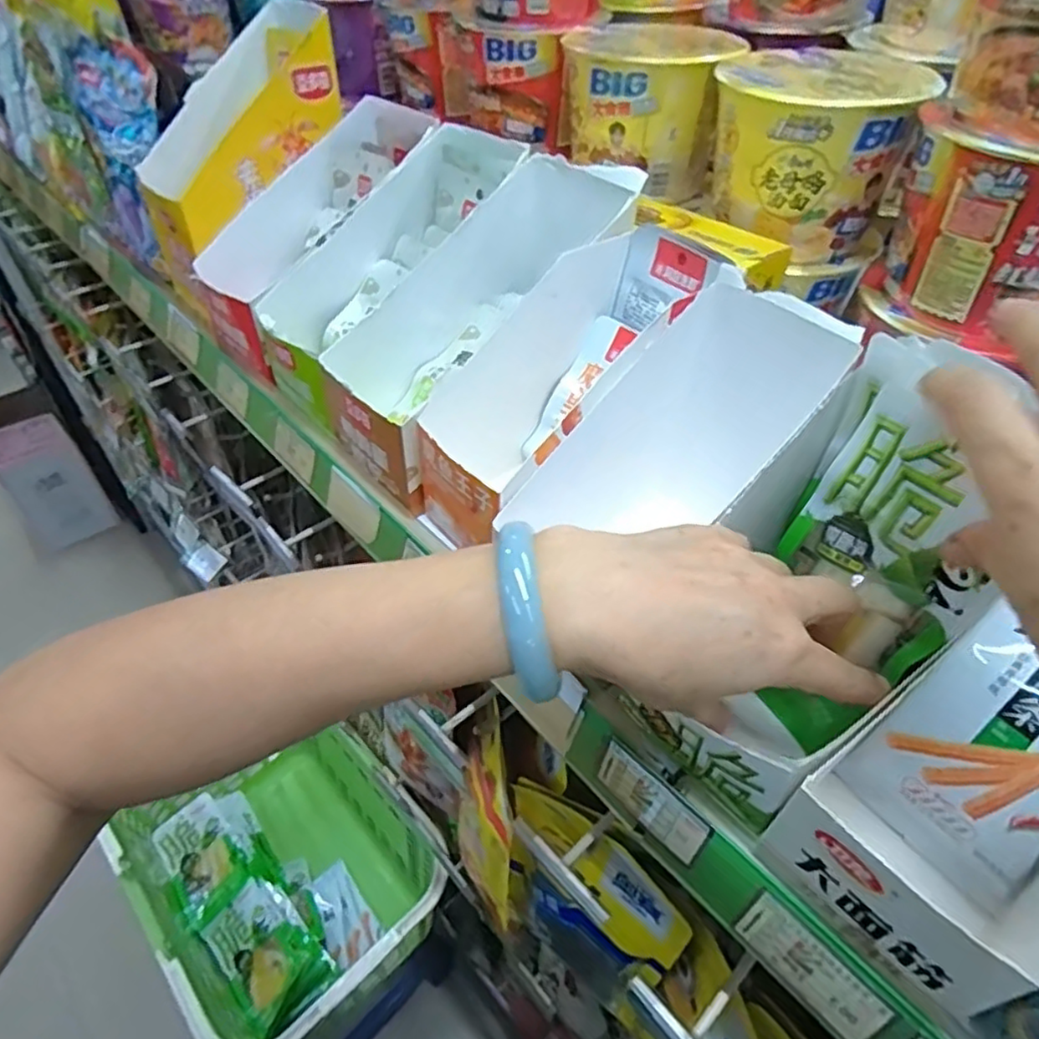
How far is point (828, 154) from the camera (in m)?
0.43
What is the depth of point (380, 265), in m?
0.46
